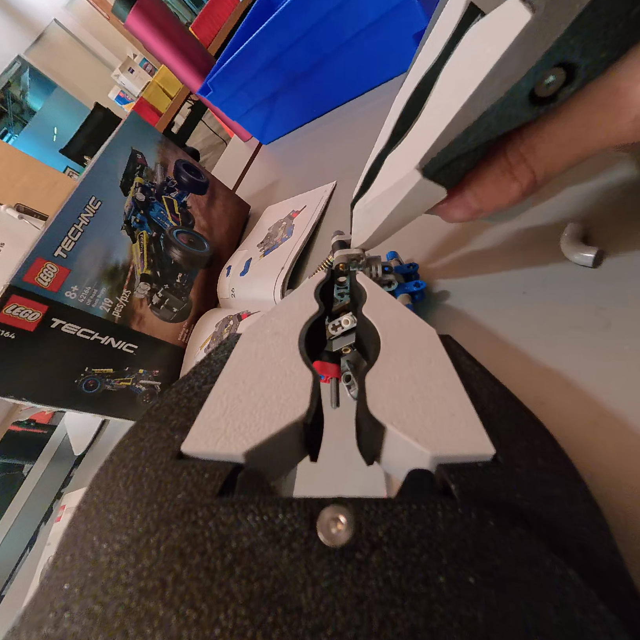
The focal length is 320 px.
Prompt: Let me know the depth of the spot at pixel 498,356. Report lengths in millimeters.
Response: 133

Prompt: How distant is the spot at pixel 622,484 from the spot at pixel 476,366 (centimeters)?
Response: 6.5

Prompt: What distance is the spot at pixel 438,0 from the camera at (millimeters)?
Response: 252

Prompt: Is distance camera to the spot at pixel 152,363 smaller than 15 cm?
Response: no

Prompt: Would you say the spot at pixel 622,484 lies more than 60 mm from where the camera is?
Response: yes

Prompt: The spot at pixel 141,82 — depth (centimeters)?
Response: 177.1

